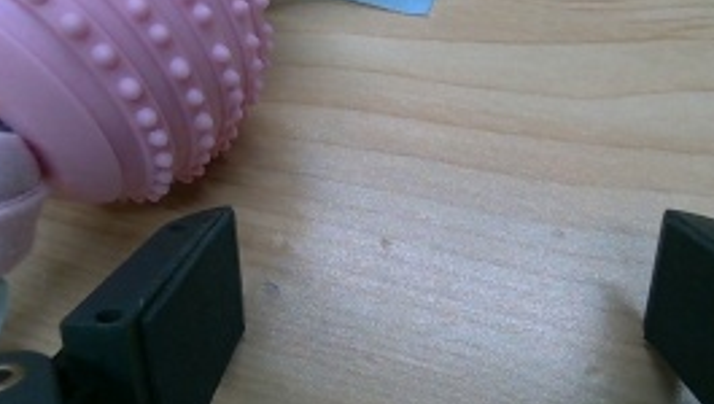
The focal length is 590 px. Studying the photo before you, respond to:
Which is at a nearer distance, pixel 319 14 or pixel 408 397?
pixel 408 397

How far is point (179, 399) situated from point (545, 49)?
106mm

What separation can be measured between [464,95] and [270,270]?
5.6 centimetres

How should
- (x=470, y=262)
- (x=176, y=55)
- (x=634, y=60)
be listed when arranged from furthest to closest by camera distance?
1. (x=634, y=60)
2. (x=470, y=262)
3. (x=176, y=55)

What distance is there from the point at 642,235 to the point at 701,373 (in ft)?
0.125

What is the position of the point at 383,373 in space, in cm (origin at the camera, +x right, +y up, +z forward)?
(0.5, -2.9, 9.8)

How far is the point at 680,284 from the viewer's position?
7.9cm

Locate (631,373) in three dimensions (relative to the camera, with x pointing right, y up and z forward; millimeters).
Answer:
(47, -29, 95)

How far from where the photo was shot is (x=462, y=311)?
0.102 m

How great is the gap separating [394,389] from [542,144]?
0.191ft

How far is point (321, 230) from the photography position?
0.367ft

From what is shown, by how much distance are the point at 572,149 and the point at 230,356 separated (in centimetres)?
7.7

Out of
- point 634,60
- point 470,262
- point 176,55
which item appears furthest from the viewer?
point 634,60

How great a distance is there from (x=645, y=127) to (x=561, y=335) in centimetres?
5.0

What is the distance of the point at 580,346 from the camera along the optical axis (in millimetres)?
98

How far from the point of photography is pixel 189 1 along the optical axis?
8.5cm

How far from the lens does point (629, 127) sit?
119mm

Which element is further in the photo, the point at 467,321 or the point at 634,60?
the point at 634,60

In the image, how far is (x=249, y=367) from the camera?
0.327ft

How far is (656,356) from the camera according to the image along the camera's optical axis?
0.096 metres

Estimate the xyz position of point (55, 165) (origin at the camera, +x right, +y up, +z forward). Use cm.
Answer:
(-4.3, 0.5, 8.6)

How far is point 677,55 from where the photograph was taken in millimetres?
129
